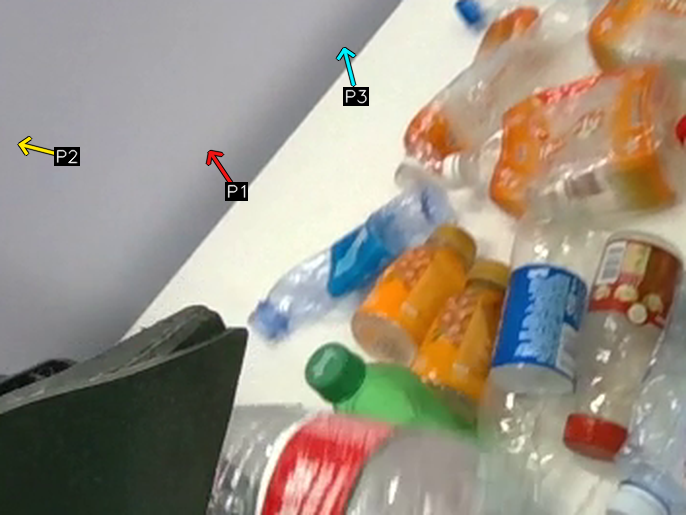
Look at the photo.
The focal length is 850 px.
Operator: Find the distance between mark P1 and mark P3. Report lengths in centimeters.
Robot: 20.7 centimetres
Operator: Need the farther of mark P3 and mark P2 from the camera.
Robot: mark P3
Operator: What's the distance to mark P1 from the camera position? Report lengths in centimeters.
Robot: 95.1 centimetres
